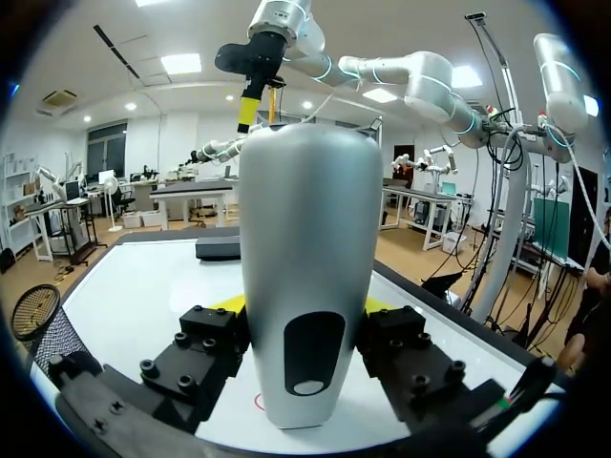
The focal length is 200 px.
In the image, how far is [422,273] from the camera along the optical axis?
1.871 metres

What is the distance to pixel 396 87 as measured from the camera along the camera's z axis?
280.1cm

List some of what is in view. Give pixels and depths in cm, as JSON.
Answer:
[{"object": "probe", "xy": [310, 286], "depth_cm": 6.7}]

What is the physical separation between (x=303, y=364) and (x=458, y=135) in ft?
2.712

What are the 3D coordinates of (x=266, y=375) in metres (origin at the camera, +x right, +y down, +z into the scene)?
(-0.020, 0.080, 0.082)

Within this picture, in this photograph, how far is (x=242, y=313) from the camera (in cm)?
8.5

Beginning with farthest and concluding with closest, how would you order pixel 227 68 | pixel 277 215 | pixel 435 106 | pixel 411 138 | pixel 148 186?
pixel 411 138 > pixel 148 186 > pixel 435 106 > pixel 227 68 > pixel 277 215

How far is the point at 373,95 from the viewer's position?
334.8 centimetres

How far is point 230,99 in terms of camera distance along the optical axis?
11.860 feet

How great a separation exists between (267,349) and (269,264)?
0.044 metres

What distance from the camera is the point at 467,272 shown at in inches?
68.74

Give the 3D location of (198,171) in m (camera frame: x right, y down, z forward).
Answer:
(-2.106, -1.003, 3.483)

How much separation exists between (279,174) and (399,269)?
224.2cm

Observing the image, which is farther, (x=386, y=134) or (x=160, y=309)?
(x=386, y=134)

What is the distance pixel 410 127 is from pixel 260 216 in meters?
6.434

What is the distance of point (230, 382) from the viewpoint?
0.431 feet

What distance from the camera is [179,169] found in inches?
125.74

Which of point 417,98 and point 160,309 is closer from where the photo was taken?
point 160,309
